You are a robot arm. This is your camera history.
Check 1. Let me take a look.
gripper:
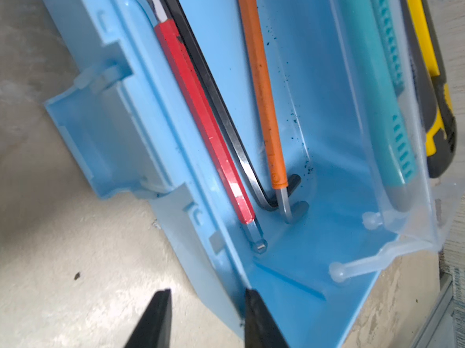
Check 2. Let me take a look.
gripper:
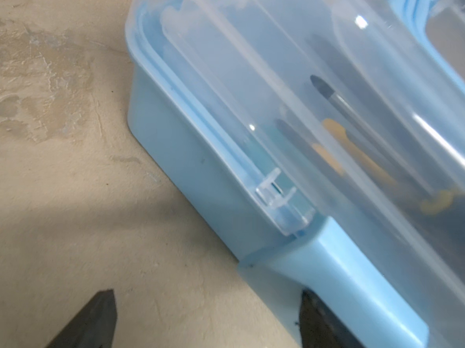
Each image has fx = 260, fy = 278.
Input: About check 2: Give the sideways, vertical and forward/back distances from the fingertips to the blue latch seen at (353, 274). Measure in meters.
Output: Right by 0.044 m, up by 0.024 m, back by 0.007 m
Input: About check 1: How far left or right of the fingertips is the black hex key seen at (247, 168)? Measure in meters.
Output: Right by 0.028 m
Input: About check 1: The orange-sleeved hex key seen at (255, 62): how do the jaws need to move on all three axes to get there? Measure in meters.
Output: Right by 0.034 m, up by 0.062 m, forward by 0.116 m
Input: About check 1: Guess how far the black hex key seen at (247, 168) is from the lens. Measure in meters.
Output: About 0.171 m
